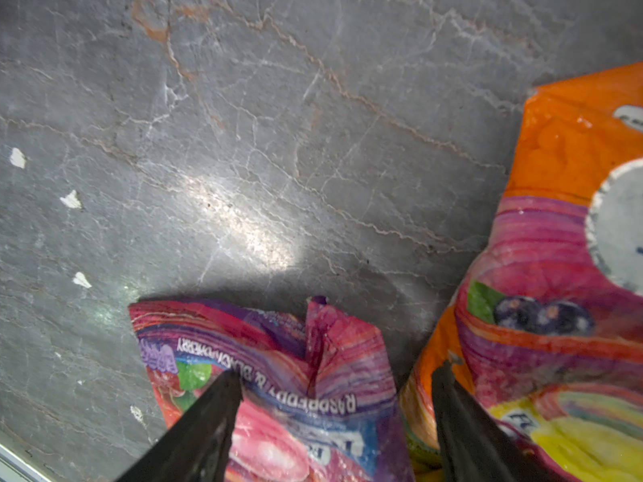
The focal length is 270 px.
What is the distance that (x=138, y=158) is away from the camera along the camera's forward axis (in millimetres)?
119

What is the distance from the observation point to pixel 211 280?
0.132 metres

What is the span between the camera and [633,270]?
0.222 feet

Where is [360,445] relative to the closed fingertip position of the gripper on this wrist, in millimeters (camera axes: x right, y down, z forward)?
(10, 14, -7)

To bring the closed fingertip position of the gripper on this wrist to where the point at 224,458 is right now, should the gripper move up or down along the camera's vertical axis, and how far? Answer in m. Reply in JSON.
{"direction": "down", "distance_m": 0.019}

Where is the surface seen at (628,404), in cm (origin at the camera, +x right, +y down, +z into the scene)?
(9.0, 4.5, 7.8)

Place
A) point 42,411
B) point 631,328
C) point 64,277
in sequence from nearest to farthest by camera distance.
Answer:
point 631,328
point 64,277
point 42,411

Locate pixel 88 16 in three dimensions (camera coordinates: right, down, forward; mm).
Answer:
(-88, -80, 104)

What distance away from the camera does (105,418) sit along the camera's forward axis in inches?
7.19

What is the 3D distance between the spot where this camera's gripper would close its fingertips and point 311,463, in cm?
2.7

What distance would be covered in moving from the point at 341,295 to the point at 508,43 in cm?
10.1

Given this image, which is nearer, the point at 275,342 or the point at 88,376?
the point at 275,342

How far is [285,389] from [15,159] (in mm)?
159

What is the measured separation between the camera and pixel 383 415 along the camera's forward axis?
93mm

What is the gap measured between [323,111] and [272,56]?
0.082 ft

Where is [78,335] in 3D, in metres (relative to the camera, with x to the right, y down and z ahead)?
(-0.137, 0.050, 0.163)

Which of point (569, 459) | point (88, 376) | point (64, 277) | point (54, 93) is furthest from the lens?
point (88, 376)

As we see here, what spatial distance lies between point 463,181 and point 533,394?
0.069 meters

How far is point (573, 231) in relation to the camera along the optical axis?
71 millimetres

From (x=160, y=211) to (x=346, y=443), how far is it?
115 mm

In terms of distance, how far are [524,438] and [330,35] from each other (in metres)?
0.152

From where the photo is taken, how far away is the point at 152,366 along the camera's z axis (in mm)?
128

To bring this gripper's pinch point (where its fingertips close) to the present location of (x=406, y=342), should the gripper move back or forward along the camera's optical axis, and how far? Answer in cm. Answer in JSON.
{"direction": "forward", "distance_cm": 2.4}

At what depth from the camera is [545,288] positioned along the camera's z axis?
7.6 centimetres

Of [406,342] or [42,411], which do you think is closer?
[406,342]

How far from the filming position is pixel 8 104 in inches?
4.87
